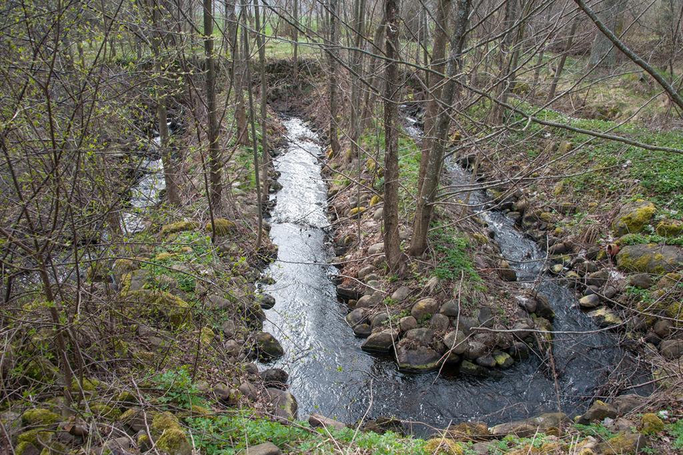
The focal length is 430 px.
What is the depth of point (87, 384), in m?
4.176
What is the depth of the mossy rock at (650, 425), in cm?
484.6
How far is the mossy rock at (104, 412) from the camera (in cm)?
402.7
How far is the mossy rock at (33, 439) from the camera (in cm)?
357.2
